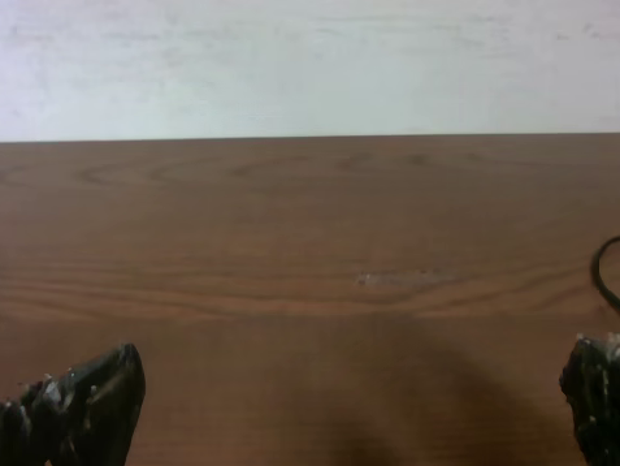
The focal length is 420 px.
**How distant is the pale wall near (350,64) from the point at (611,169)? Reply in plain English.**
The Euclidean distance from the point at (611,169) to the pale wall near (350,64) measures 362 millimeters.

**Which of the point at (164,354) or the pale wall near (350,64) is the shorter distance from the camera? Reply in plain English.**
Looking at the point at (164,354) and the pale wall near (350,64), the camera sits closer to the point at (164,354).

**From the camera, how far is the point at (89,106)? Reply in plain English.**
The z-distance from the camera to the point at (89,106) is 615 millimeters.

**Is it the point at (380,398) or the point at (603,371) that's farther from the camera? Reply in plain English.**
Checking the point at (380,398) against the point at (603,371), the farther from the camera turns out to be the point at (380,398).

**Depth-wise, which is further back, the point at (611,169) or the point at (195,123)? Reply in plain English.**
Depth comparison of the point at (611,169) and the point at (195,123): the farther is the point at (195,123).

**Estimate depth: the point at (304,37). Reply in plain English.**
The point at (304,37) lies at roughly 544 millimeters from the camera.

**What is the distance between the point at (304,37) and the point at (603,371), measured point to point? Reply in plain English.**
Measured in 3D, the distance from the point at (304,37) to the point at (603,371) is 551 millimeters.

